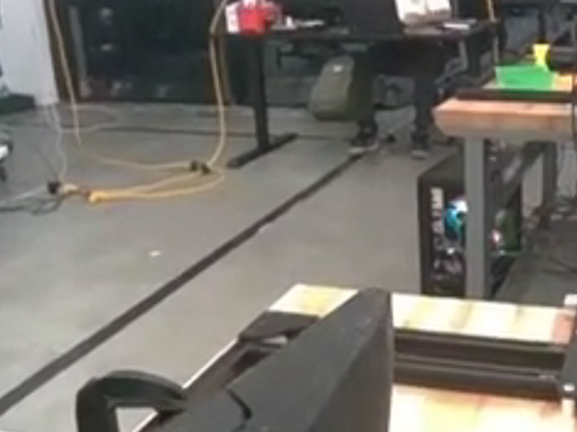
Work out how far the spot at pixel (344,227) is from the camera's viewpoint. Write numbers in words.
twelve feet

Let me know how far beyond the spot at pixel (504,3) the spot at pixel (13,30) sits along the viewing direction. Write numbers in words.
three feet

What's the distance from my viewpoint to the spot at pixel (271,8)? Write numbers in words.
sixteen feet

Which has the larger depth value, the spot at pixel (239,357) or the spot at pixel (67,94)?
the spot at pixel (67,94)

what's the real distance the spot at pixel (239,357) to the spot at pixel (67,94)
Write numbers in words.
seventeen feet

how far between the spot at pixel (119,396) and the spot at pixel (504,3)
Write numbers in words.
fourteen feet

